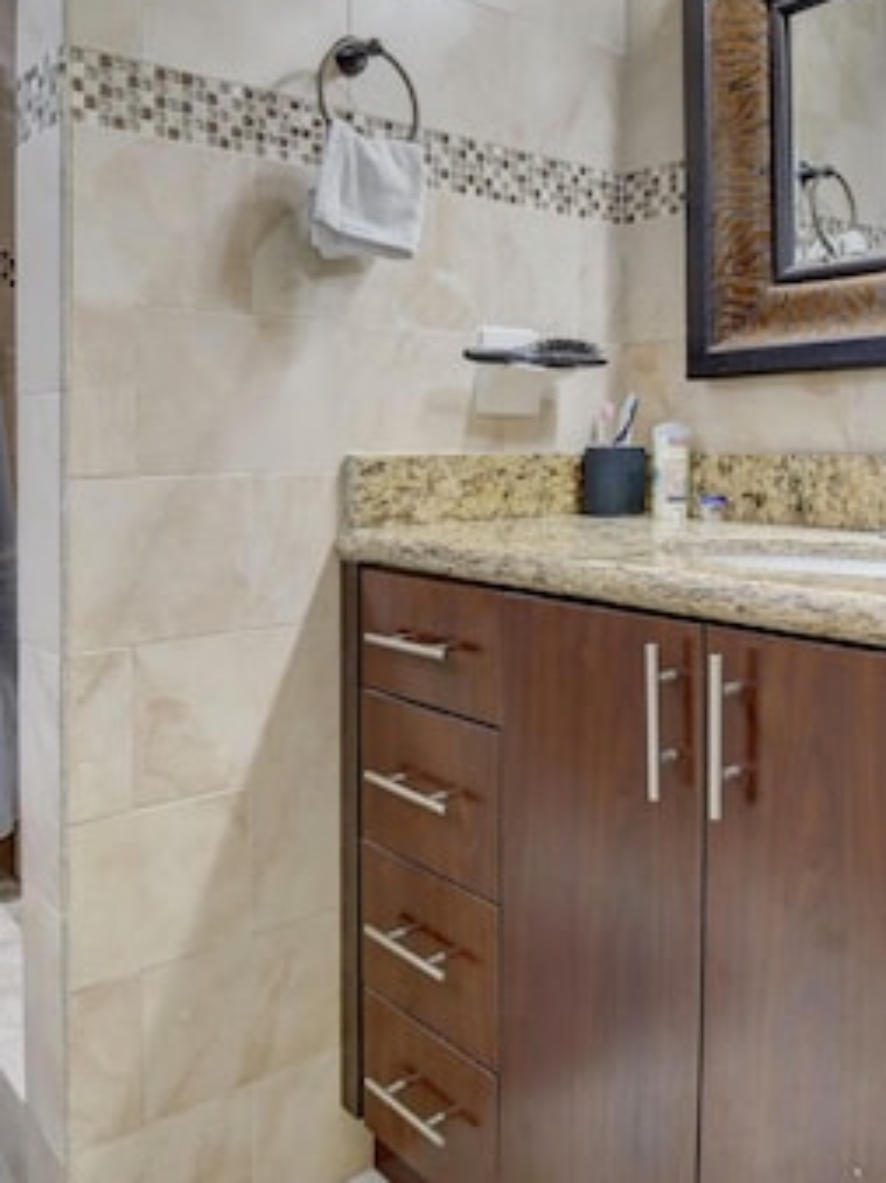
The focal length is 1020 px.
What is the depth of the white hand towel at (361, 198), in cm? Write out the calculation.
Edges: (340, 118), (340, 256)
Physical size: about 17.9 cm
Apparent size = 256 - 118 = 138 px
Distance = focal length * physical size / apparent size = 1020 * 17.9 / 138 = 132.3 cm
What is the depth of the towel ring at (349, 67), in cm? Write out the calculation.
Edges: (313, 91), (418, 91)
Physical size: about 14.3 cm
Apparent size = 418 - 313 = 105 px
Distance = focal length * physical size / apparent size = 1020 * 14.3 / 105 = 138.9 cm
